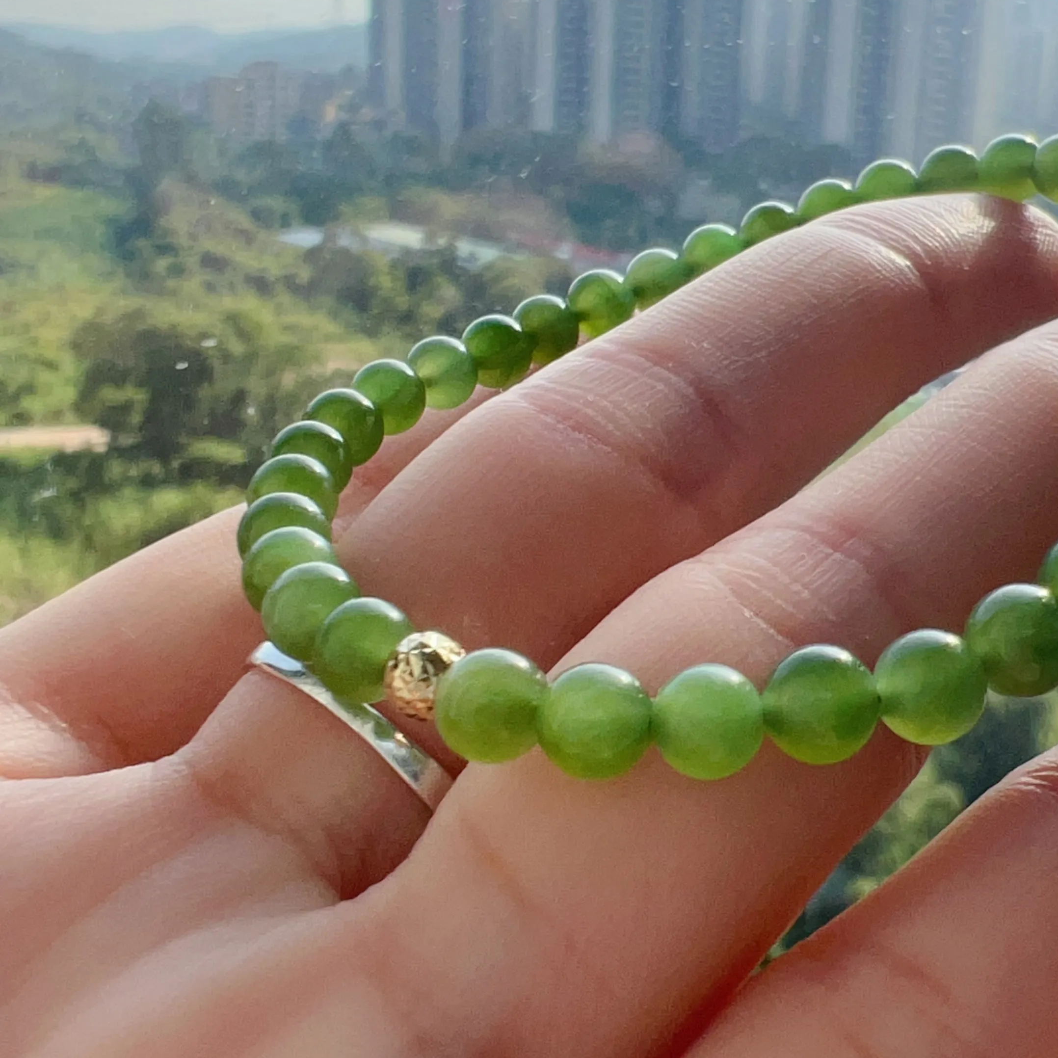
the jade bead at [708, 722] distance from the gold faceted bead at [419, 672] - 1.7 cm.
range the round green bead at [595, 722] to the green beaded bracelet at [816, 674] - 1.1 cm.
